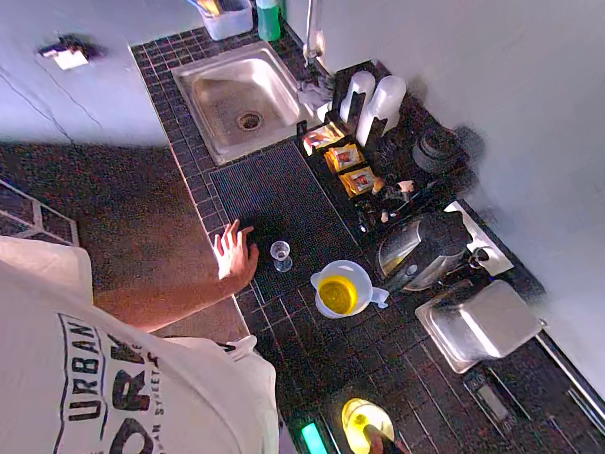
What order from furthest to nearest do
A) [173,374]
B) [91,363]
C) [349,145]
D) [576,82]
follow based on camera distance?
[349,145] > [576,82] > [173,374] > [91,363]

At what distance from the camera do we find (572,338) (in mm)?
620

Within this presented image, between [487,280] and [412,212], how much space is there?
222 mm

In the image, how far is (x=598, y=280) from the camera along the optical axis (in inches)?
22.94

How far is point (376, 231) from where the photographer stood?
2.216 ft

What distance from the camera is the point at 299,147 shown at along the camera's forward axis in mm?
811

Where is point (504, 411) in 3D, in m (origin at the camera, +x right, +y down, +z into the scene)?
(0.430, 0.391, 0.568)

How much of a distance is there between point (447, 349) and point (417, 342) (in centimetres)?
6.5

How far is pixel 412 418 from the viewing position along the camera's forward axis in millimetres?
579

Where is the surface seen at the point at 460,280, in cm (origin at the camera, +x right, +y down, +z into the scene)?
(36.8, 12.5, 62.2)

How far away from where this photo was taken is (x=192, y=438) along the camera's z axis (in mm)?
277

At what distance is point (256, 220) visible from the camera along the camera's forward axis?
758mm

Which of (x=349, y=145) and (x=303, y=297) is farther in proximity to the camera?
(x=349, y=145)

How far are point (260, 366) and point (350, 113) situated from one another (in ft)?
2.21

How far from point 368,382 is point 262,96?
3.456 ft

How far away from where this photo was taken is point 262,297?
668mm

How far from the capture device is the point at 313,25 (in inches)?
43.09

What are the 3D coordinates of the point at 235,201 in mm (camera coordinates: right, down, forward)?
(-197, -76, 784)

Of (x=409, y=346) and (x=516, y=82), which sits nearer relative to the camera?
(x=516, y=82)

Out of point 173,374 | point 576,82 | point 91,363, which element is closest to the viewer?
point 91,363

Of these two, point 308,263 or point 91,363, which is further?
point 308,263

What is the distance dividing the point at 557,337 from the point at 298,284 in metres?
0.63

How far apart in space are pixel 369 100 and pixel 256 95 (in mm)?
583
